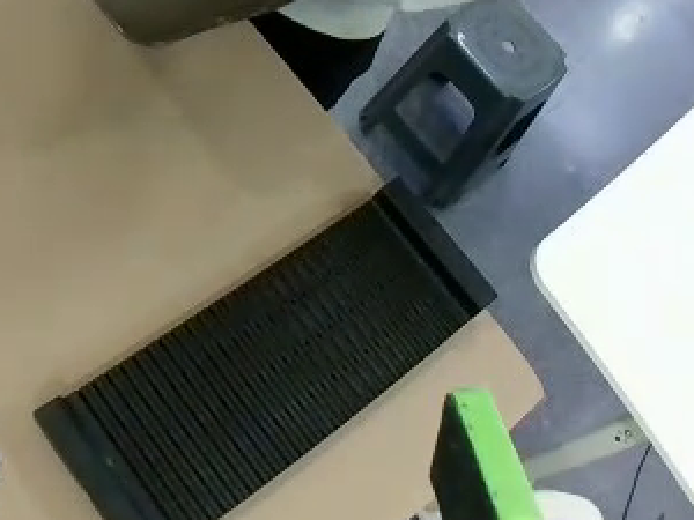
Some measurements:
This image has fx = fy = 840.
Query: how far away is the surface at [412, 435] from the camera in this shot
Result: 85.4 centimetres or so.
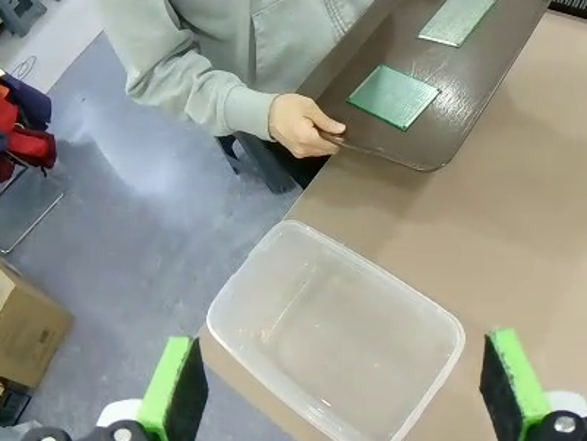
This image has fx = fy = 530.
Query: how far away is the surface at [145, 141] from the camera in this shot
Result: 251.3 centimetres or so.
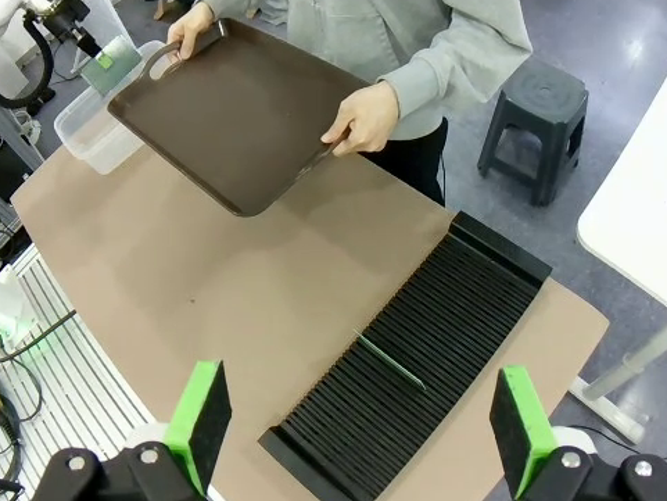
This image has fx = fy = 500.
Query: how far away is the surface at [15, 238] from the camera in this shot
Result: 202.5 centimetres or so.
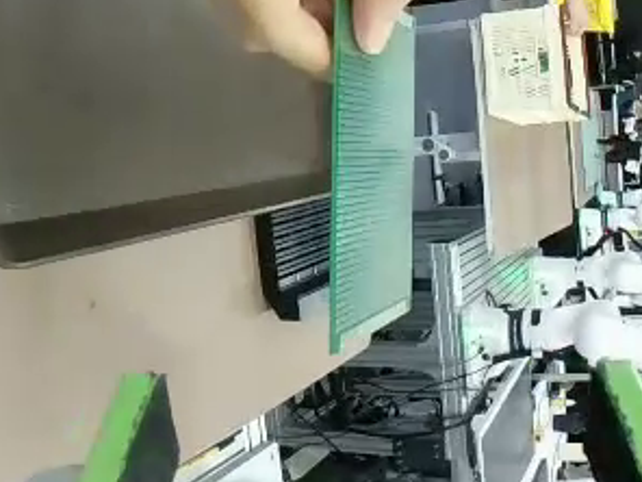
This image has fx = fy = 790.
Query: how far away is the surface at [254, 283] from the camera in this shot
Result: 91.8 centimetres or so.
